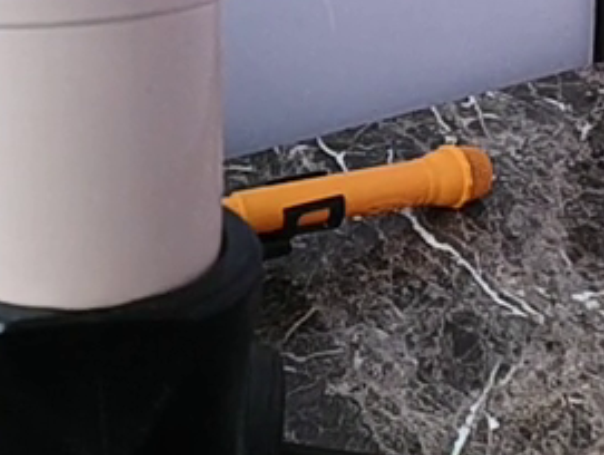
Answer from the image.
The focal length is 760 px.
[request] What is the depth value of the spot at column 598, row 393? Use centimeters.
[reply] roughly 45.3 cm
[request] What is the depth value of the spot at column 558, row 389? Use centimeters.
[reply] roughly 45.9 cm
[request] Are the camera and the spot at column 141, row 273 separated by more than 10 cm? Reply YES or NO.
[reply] NO
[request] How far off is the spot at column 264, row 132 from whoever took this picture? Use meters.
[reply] roughly 0.757 m
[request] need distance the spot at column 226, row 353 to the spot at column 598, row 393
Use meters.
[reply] roughly 0.425 m
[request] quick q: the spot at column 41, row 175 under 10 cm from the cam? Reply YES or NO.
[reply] YES
